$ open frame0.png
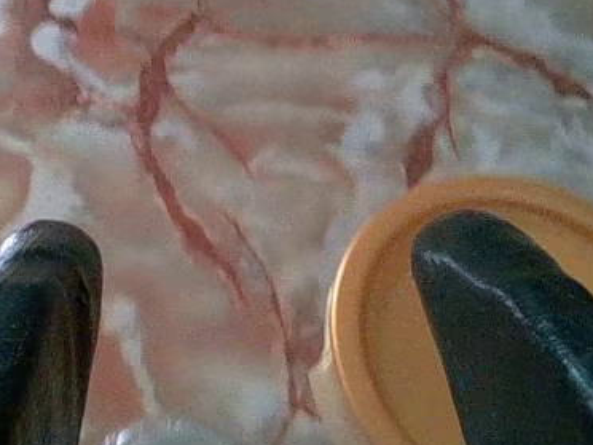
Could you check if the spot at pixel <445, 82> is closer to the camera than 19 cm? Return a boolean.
False
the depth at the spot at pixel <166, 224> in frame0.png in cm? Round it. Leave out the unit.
29
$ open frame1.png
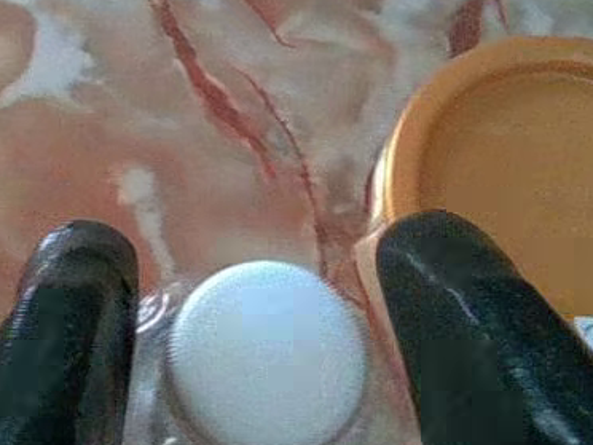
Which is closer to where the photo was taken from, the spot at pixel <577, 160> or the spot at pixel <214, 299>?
spot at pixel <214, 299>
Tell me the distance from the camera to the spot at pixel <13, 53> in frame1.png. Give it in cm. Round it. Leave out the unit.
26
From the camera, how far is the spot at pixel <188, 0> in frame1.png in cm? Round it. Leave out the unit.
28
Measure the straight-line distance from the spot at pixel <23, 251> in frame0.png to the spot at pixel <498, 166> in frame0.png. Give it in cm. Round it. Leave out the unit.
28
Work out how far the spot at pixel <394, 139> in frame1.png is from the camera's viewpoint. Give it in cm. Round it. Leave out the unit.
20
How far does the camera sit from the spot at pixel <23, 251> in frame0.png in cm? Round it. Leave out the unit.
9
